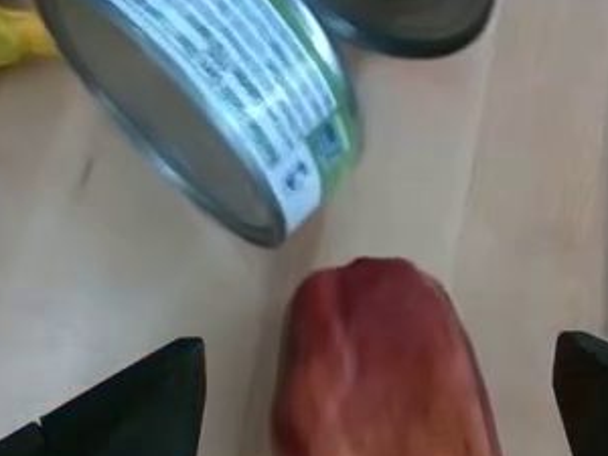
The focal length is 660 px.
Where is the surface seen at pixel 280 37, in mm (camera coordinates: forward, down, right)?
(137, -39, -5)

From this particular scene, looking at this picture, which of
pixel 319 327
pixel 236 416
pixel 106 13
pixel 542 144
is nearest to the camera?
pixel 106 13

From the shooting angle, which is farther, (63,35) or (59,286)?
(59,286)

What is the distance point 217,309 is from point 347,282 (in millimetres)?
55

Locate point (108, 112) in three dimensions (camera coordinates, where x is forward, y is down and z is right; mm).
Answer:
(208, -35, -60)

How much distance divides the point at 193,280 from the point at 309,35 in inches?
3.63

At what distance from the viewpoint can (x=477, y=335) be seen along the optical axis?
0.21 metres

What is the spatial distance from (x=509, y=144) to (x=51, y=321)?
15.7 cm

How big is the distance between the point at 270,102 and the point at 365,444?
76mm

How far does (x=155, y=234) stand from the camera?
20.7 centimetres

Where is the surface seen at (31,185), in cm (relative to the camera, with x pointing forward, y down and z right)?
(20.7, -1.3, -8.3)

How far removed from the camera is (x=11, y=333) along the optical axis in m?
0.20

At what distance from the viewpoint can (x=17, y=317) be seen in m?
0.20

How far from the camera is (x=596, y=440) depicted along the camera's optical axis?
0.296 feet

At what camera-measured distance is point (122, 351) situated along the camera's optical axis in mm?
197

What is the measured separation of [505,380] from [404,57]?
4.29 inches

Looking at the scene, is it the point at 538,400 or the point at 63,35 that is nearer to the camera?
the point at 63,35

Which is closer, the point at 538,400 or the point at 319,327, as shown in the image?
the point at 319,327

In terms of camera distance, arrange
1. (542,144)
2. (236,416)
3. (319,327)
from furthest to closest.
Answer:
(542,144) → (236,416) → (319,327)

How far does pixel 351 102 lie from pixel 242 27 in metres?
0.03

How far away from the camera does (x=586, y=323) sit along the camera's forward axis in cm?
21.1

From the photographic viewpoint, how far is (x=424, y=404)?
0.15 metres

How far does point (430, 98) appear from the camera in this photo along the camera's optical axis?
8.86 inches
